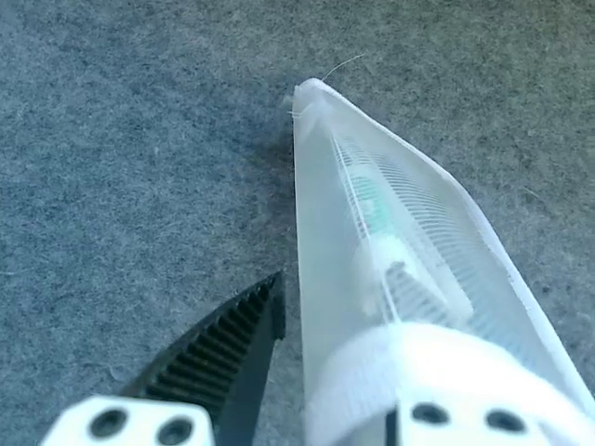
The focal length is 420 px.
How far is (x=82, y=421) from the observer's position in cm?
7.2

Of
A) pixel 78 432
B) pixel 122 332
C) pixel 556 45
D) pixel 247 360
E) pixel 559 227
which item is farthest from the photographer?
pixel 556 45

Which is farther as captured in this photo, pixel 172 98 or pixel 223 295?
pixel 172 98

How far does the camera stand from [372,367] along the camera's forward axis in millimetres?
95

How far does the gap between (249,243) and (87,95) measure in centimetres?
14.3

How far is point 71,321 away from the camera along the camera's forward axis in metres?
0.24

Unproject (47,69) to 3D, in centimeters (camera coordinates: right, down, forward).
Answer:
(-16.2, -10.1, 27.4)

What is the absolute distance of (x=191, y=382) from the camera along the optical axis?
3.53 inches

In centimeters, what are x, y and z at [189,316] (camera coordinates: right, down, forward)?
(-6.3, 5.4, 24.7)

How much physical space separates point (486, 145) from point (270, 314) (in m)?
0.22

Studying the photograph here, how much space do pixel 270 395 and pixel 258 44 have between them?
8.88 inches

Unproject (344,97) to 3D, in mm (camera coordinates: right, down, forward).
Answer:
(32, -85, 282)

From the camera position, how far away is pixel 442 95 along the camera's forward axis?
0.29 meters

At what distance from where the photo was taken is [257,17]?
0.29 meters

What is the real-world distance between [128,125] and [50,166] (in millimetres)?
53

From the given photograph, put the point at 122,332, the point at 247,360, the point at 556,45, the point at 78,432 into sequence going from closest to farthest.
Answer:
the point at 78,432 → the point at 247,360 → the point at 122,332 → the point at 556,45

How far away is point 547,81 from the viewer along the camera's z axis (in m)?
0.29

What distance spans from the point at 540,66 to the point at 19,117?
0.35m

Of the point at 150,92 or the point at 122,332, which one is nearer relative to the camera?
the point at 122,332

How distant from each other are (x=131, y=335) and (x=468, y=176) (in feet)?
0.76

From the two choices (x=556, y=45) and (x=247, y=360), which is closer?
(x=247, y=360)

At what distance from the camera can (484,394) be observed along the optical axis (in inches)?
3.13

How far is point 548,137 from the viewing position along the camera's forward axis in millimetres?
285
